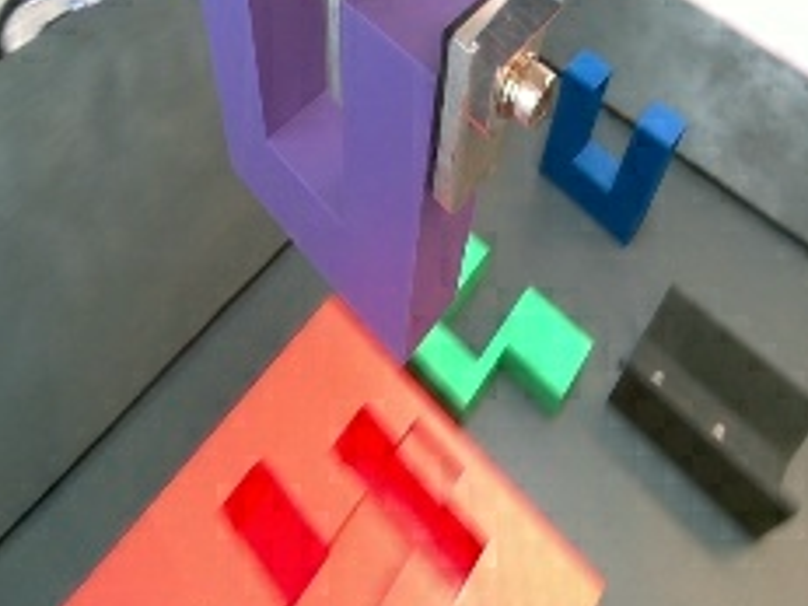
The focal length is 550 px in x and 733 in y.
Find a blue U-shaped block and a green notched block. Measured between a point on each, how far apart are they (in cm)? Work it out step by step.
Blue U-shaped block: pixel (617, 194), depth ~ 48.8 cm
Green notched block: pixel (540, 345), depth ~ 42.6 cm
Gap across the image ~ 12.7 cm
Depth gap = 48.8 - 42.6 = 6.2 cm
Total distance = sqrt(gap across the image**2 + depth gap**2) = sqrt(12.7**2 + 6.2**2) = 14.1 cm
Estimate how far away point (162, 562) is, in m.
0.327
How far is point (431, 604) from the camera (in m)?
0.318
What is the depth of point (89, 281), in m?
0.407
